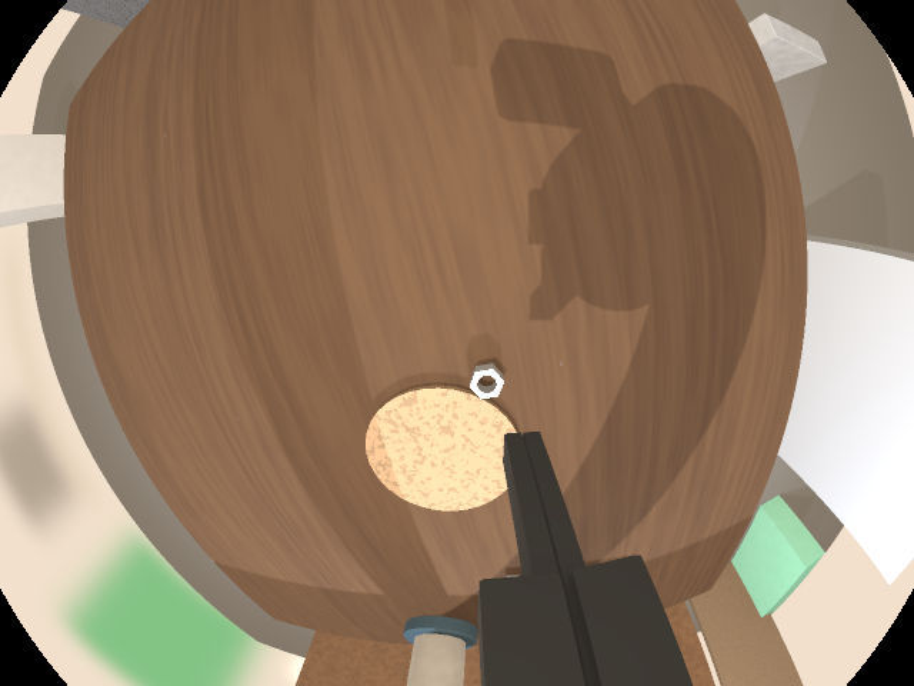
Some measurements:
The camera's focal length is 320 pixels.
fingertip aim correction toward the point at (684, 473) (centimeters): 15.4 to the right, 9.5 down
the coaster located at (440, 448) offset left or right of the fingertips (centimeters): 3.0 to the left
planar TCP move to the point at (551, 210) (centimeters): 2.6 to the right, 7.6 up
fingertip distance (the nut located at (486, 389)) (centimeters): 7.3
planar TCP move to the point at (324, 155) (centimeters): 9.1 to the left, 11.0 up
